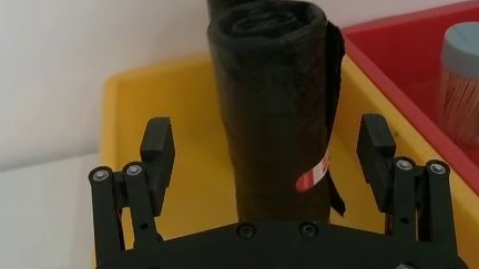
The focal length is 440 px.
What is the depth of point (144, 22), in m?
0.33
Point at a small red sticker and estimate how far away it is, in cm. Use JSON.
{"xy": [313, 174], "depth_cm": 18.9}
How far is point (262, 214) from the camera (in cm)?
19.9
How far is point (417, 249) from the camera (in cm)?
10.9
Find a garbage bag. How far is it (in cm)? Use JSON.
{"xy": [269, 117], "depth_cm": 16.6}
